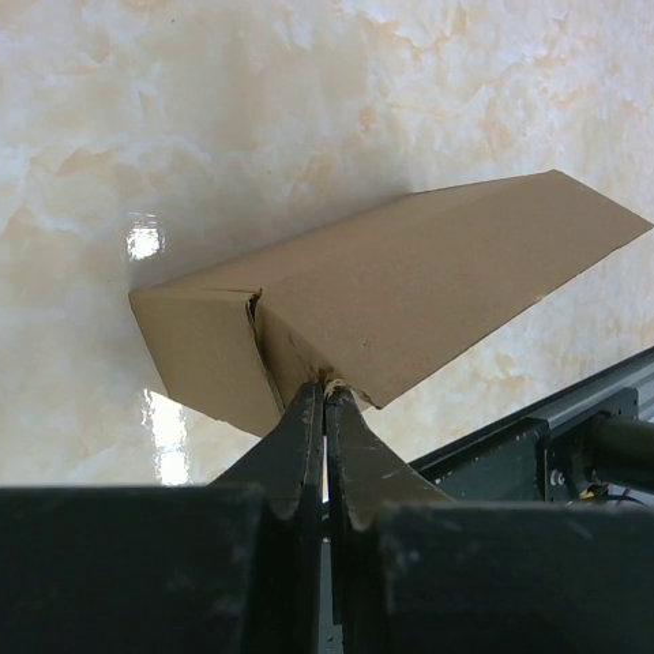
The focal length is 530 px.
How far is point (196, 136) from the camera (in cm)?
22.9
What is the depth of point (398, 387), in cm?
13.1
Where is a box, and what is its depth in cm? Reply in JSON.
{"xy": [374, 299], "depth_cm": 15.4}
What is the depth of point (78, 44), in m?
0.20
